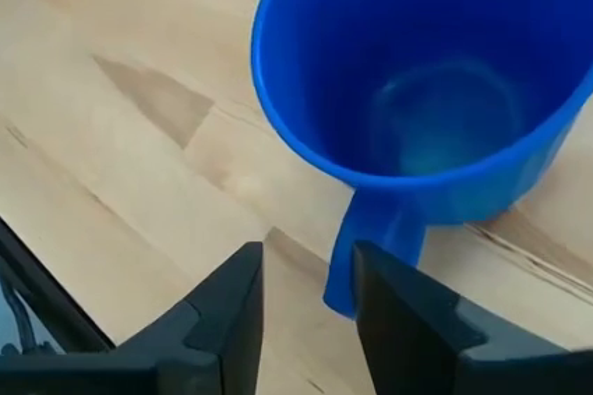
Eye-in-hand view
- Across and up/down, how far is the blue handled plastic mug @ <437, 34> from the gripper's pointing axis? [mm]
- Right 53 mm, up 48 mm
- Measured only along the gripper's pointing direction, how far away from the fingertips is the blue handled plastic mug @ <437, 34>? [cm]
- Roughly 8.5 cm
